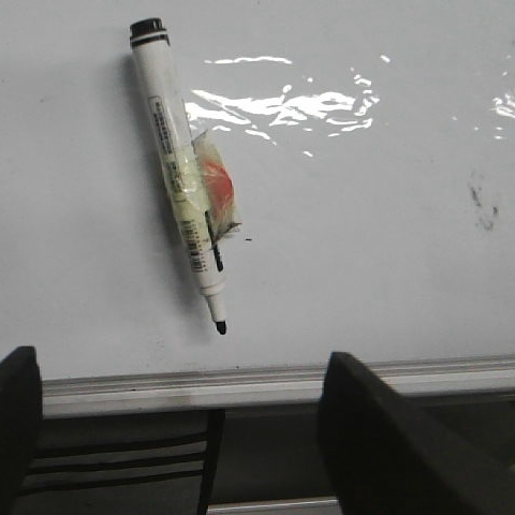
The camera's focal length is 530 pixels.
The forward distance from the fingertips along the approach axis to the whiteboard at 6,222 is 0.13m.
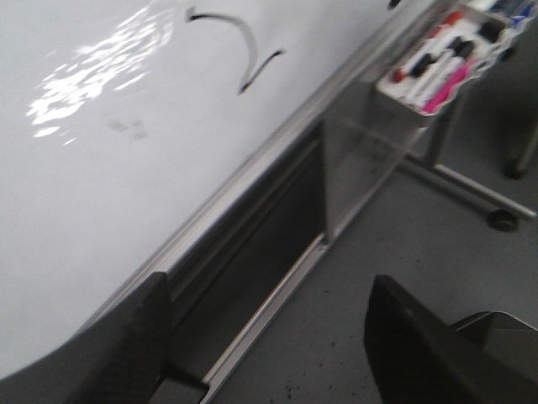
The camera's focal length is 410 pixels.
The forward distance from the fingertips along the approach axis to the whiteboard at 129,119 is 0.18m.
